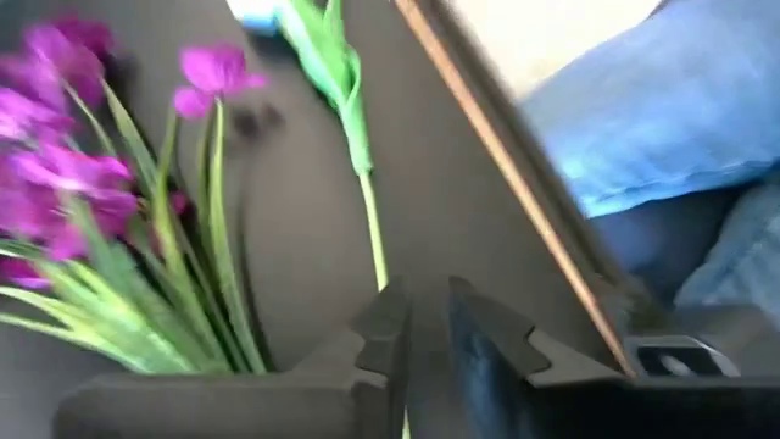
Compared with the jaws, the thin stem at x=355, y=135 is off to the left.
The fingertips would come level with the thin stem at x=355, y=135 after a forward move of 3.4 in.
